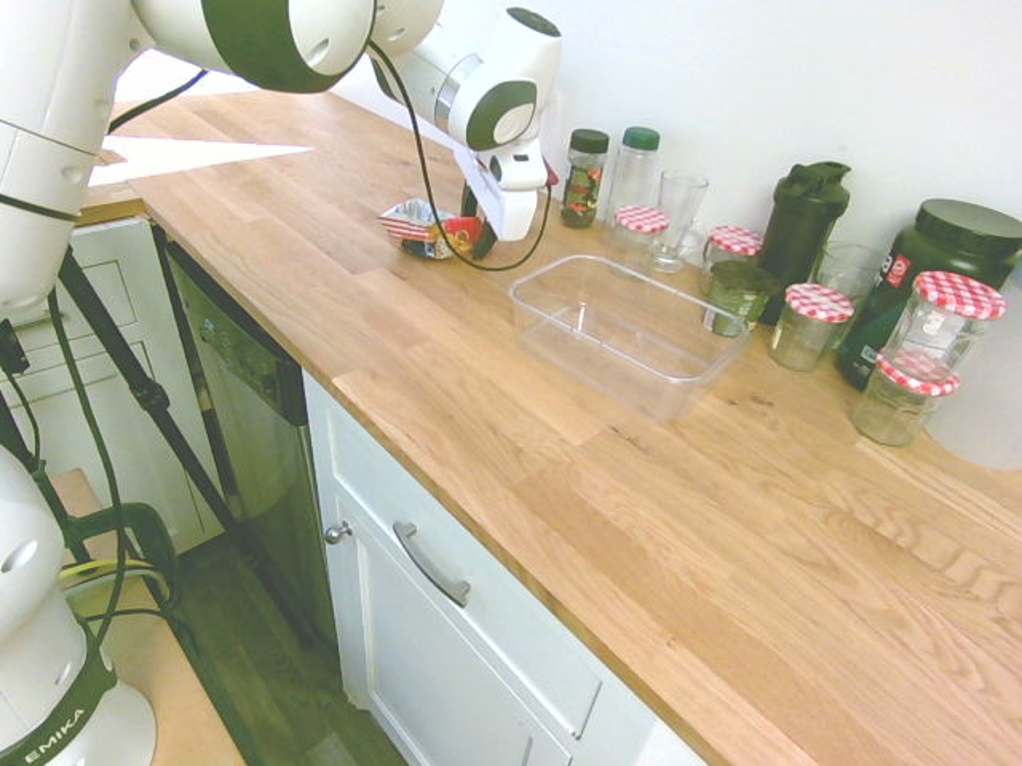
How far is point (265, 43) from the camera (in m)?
0.308
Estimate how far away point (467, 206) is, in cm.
93.8
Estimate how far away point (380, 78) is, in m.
0.712
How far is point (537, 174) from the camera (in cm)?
79.3
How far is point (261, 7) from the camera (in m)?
0.295
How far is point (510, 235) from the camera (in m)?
0.833
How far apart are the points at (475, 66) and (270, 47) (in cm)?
40.6
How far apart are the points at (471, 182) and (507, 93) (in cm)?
22.7
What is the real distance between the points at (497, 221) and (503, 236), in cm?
2.5
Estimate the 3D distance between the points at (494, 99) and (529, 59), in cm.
7.4
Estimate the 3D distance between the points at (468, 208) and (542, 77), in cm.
25.5
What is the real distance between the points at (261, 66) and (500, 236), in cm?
52.6
